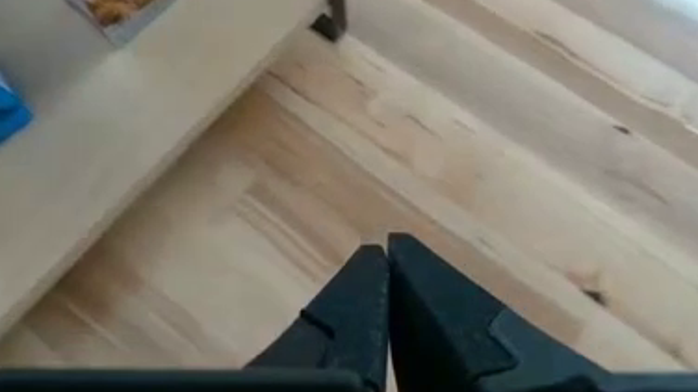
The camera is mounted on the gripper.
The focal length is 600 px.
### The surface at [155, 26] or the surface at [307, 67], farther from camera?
the surface at [307, 67]

